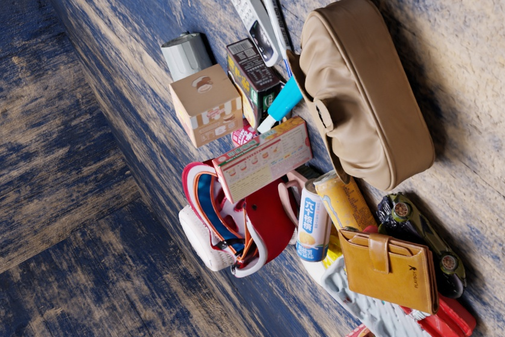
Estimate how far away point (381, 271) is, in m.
0.693
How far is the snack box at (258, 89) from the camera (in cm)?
89.7
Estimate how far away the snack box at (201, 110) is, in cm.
93.0
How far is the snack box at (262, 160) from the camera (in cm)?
86.6
